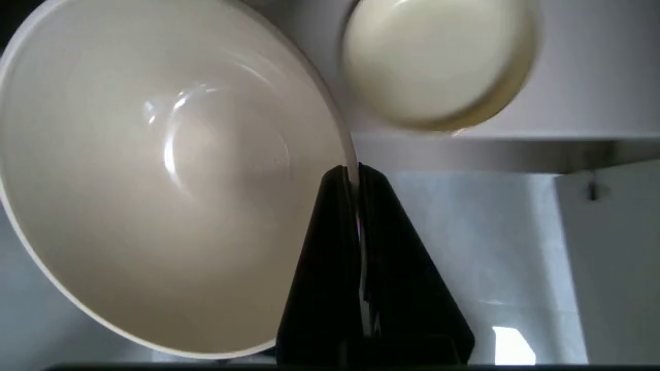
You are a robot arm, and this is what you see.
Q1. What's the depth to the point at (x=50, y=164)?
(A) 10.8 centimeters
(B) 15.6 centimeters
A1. (B) 15.6 centimeters

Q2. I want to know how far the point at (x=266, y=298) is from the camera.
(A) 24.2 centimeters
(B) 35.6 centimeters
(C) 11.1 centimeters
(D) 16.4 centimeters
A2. (D) 16.4 centimeters

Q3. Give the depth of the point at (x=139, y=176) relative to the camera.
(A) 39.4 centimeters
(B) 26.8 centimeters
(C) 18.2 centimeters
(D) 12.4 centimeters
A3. (C) 18.2 centimeters

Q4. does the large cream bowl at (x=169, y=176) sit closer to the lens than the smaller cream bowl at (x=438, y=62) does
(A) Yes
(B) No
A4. (A) Yes

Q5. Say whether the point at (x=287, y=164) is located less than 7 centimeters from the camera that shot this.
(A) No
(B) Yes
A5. (A) No

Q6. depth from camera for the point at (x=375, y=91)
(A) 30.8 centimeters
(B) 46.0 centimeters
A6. (A) 30.8 centimeters

